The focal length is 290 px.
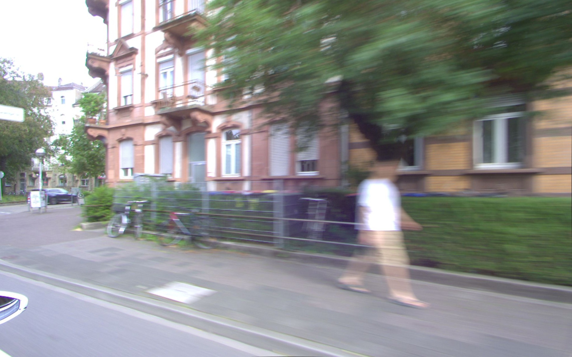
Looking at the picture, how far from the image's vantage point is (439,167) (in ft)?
28.4

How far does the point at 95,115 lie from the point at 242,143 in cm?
974

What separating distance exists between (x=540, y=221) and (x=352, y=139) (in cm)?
662

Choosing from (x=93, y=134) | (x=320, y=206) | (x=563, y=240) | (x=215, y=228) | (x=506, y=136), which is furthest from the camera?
(x=93, y=134)

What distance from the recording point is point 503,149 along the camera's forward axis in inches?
321

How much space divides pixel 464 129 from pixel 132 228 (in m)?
8.54

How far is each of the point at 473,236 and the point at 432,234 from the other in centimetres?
51

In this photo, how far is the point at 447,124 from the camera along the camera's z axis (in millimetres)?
2911

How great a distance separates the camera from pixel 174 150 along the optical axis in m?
14.1

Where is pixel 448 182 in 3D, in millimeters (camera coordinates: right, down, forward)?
(4755, -52, 8571)

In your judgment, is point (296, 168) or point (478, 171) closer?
point (478, 171)

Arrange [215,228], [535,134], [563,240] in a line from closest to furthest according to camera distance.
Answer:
[563,240] < [215,228] < [535,134]

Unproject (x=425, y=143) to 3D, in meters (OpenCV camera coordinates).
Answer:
(4.21, -1.17, 8.82)

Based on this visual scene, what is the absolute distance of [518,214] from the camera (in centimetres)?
377

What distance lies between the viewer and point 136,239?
794cm

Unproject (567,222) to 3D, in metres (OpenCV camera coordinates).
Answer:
(3.37, 0.44, 3.51)

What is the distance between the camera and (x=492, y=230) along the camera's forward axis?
154 inches

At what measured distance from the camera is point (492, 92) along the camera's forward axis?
270cm

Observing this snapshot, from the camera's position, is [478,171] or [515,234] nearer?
[515,234]

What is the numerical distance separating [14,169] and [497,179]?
46.9 m

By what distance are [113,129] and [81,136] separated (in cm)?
708

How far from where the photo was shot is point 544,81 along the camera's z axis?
3256mm

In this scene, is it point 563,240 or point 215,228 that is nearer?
point 563,240
